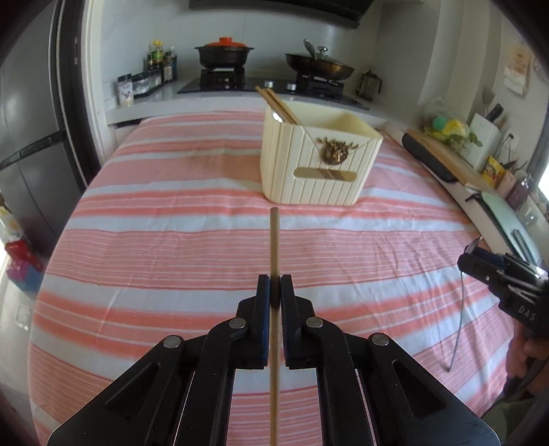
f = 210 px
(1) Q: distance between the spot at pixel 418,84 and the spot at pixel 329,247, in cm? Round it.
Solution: Approx. 99 cm
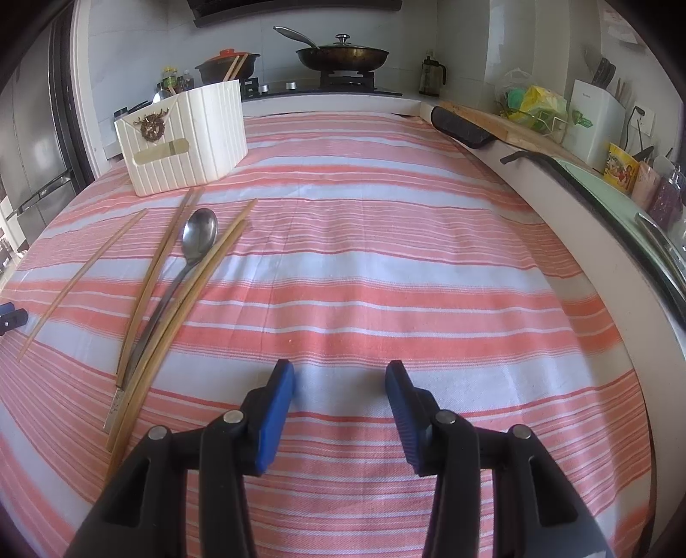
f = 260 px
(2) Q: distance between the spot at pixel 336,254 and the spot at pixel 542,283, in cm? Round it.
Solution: Approx. 16 cm
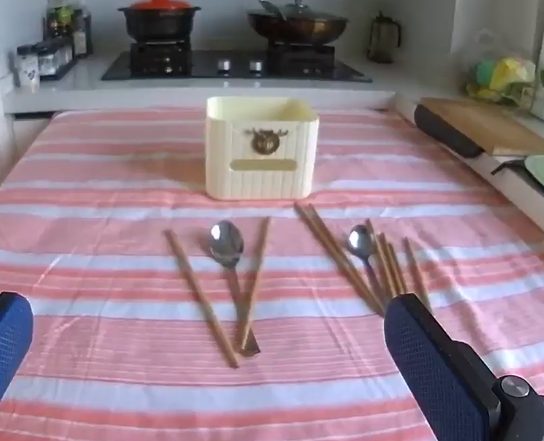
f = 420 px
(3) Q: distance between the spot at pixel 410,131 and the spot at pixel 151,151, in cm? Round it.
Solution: Approx. 61 cm
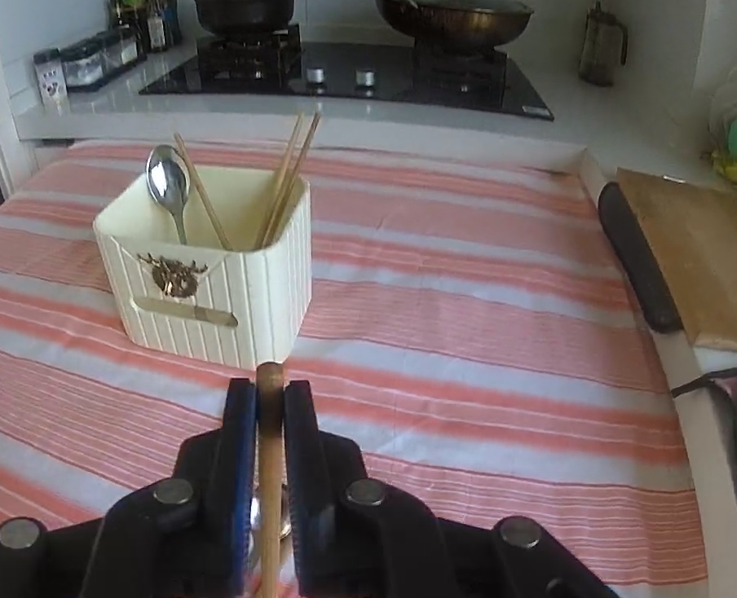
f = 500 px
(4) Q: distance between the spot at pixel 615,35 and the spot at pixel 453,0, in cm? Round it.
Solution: Approx. 46 cm
